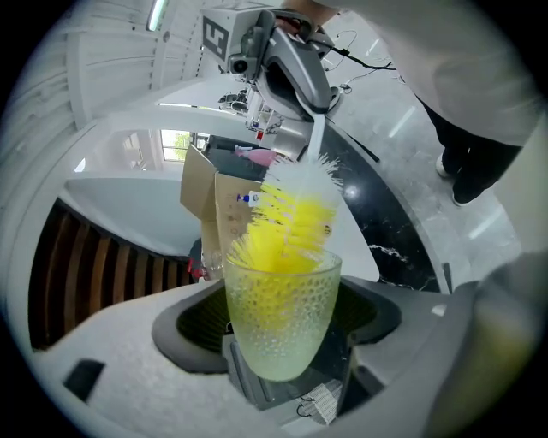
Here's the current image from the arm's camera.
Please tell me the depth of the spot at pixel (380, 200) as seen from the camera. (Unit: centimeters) 20.1
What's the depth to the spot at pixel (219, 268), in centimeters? 67.7
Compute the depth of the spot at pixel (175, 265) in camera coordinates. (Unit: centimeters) 162.7
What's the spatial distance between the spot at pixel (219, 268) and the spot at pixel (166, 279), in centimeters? 163.8
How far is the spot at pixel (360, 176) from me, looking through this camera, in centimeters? 24.0
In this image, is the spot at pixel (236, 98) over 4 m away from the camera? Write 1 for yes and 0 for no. 0
